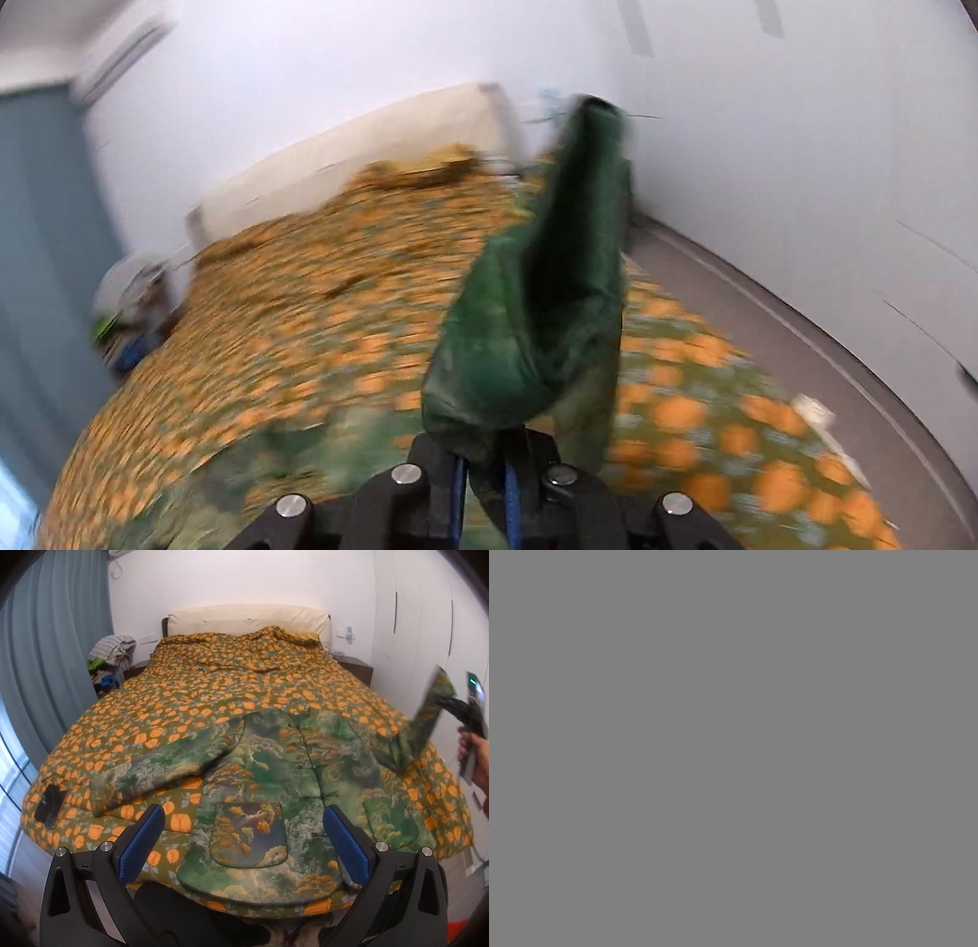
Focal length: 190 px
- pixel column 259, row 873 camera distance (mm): 273
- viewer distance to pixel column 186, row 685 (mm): 1058
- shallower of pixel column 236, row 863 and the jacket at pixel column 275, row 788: pixel column 236, row 863
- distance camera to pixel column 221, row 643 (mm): 1507
